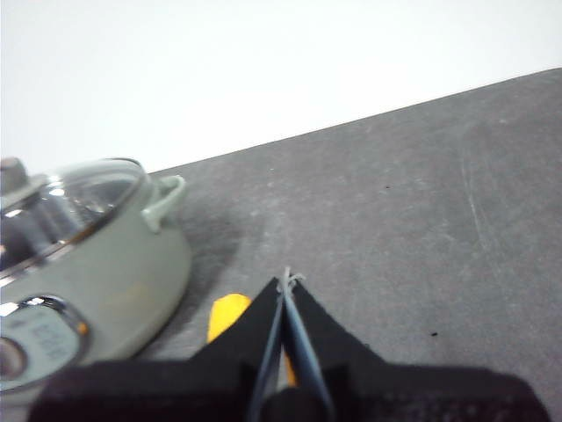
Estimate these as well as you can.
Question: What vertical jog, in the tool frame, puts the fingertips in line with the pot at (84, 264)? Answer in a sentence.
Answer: It's 3.3 inches down in the gripper's frame.

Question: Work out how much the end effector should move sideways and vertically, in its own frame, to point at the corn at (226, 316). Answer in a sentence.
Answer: Move 1.8 inches left and 4.5 inches down.

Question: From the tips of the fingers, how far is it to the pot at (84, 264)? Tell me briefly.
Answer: 9.6 inches, roughly.

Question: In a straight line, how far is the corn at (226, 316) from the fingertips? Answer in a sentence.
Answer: That's about 7.4 inches.

